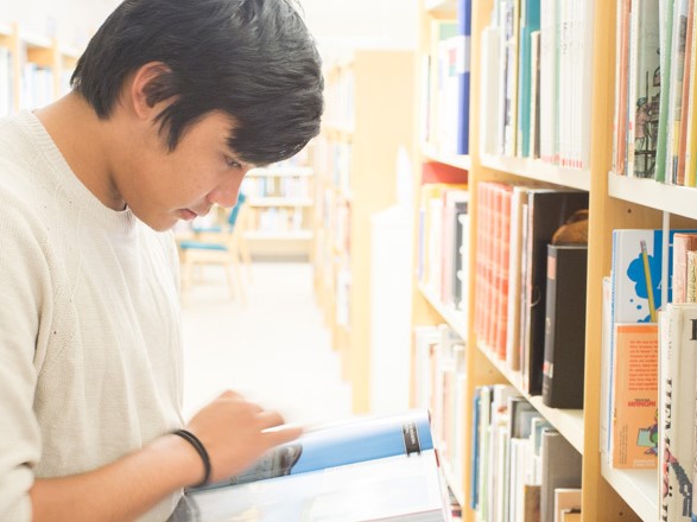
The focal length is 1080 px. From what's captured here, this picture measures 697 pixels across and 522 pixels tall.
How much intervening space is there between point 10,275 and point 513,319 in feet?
3.83

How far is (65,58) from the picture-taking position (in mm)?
6402

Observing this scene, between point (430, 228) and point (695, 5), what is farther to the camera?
point (430, 228)

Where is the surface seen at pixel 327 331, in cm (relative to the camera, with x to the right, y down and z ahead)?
(-14, 47, 712)

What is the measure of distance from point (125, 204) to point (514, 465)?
3.64 ft

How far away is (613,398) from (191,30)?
2.39 ft

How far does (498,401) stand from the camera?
2119 mm

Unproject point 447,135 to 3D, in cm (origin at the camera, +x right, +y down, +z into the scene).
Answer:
(24, -31, 269)

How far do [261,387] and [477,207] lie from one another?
338 cm

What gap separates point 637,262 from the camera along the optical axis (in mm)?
1375

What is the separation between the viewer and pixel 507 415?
2.07m

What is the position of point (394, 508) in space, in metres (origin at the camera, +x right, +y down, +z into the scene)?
(0.05, 0.26, 1.14)

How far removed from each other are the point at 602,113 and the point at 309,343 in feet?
17.7

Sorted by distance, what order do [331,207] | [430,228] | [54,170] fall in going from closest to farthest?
1. [54,170]
2. [430,228]
3. [331,207]

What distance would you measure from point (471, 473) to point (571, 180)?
959 millimetres

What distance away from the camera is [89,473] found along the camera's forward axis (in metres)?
1.03

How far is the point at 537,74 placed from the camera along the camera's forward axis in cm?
183

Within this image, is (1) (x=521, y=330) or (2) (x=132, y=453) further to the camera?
(1) (x=521, y=330)

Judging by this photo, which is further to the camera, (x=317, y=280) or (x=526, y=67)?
(x=317, y=280)

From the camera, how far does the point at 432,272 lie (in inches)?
115

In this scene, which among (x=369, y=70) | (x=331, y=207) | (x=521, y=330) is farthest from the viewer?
(x=331, y=207)

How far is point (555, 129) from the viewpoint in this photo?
5.61ft

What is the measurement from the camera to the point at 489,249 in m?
2.13
